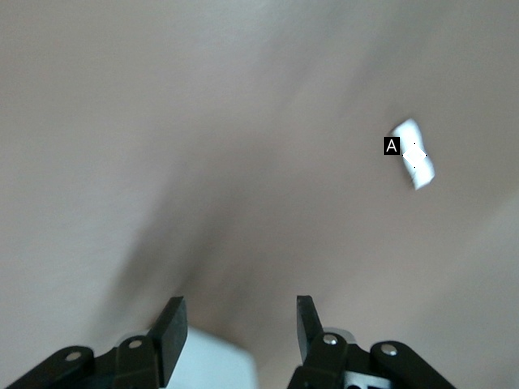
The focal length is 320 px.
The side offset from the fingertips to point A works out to 0.173m right.
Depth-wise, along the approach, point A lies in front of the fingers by 0.173m.
